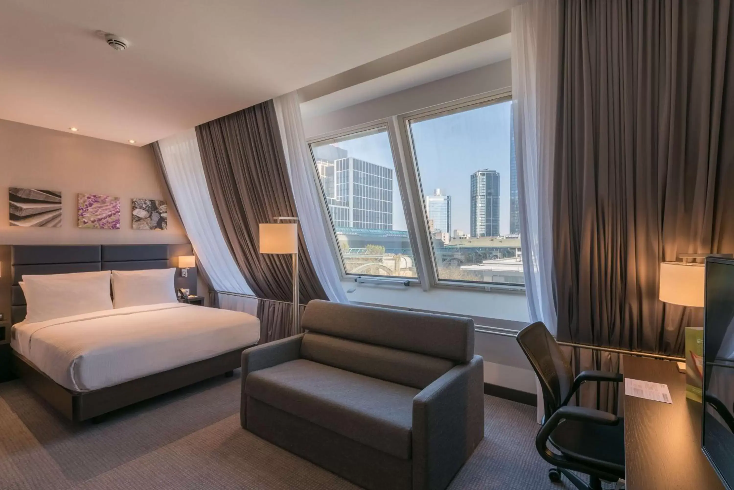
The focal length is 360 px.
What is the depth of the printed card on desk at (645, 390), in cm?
170.8
